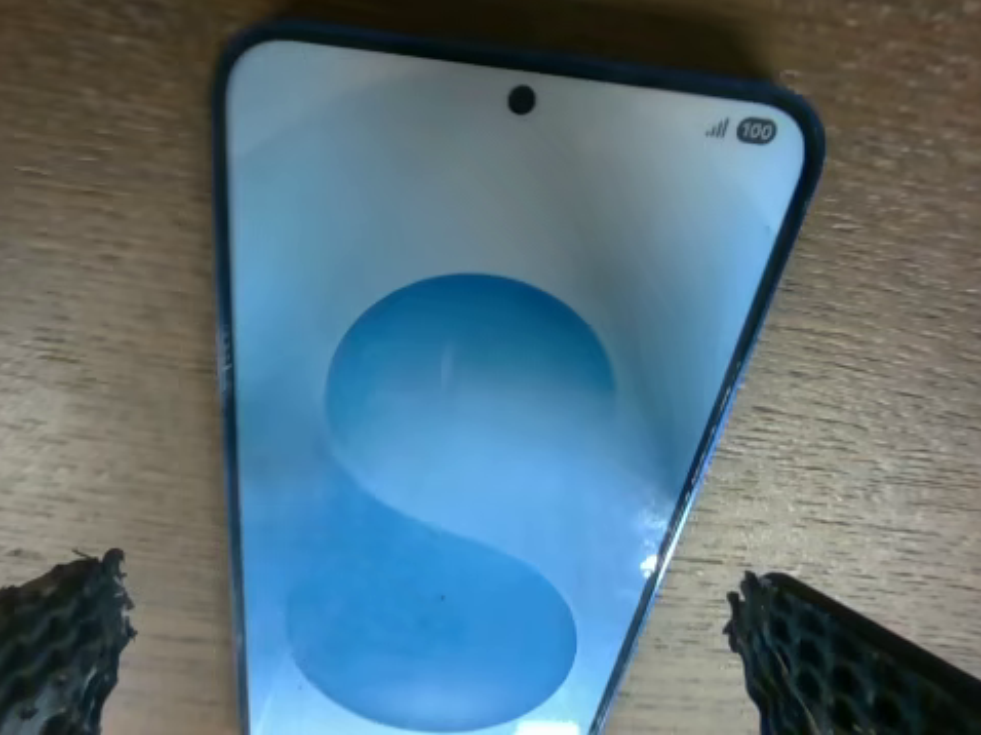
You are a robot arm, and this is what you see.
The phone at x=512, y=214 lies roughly 2.2 in from the fingertips.
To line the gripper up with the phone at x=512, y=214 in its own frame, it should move 0.4 in to the right and 2.0 in up.
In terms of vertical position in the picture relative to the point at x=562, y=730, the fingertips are further up.
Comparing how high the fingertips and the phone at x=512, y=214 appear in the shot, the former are lower.
